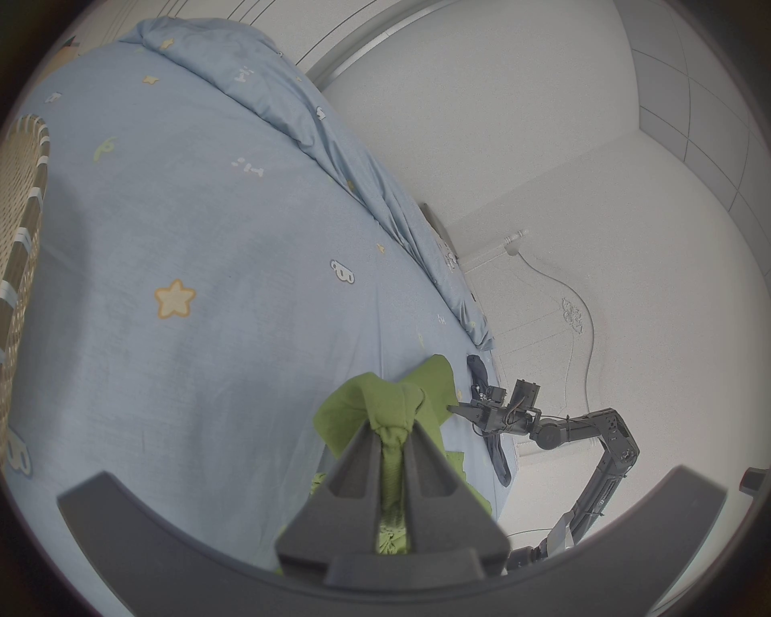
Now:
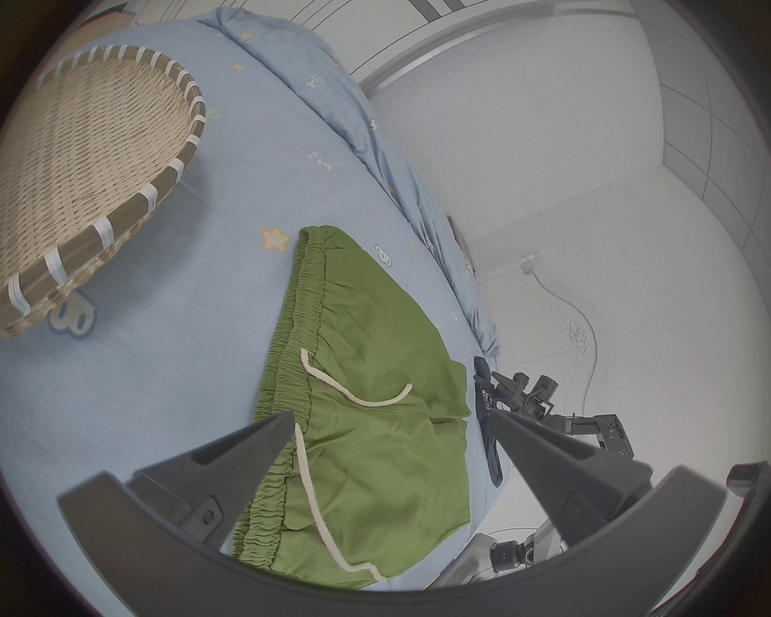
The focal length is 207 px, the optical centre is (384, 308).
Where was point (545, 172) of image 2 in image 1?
[520, 146]
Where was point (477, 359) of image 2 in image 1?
[471, 359]
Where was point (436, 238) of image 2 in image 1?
[410, 232]
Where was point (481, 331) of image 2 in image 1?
[472, 326]
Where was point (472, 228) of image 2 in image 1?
[449, 213]
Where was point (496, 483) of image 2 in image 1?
[505, 483]
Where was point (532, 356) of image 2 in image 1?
[526, 341]
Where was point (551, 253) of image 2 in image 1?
[534, 230]
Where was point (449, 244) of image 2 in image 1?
[426, 237]
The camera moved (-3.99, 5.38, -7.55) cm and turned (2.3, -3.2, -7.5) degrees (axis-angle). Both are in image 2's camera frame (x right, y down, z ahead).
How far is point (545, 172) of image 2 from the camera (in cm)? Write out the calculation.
Same point in image 1: (520, 146)
Lens distortion: too large to triangulate
Depth ≈ 125.0 cm
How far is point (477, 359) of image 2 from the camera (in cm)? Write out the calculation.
Same point in image 1: (471, 359)
Lens distortion: small
With the camera's turn undone = (471, 359) rotated by (-2.3, 3.2, 7.5) degrees = (478, 381)
Shift in y = 381 - 359 = 22 px
Pixels from centre = 381 - 308 = 73 px
Depth = (focal length × move down - pixels from centre × move ahead) / shift = (207 × 5.38 - 73 × (-7.55)) / 22 = (1113.66 - (-551.15)) / 22 = 1664.81 / 22 = 75.7 cm
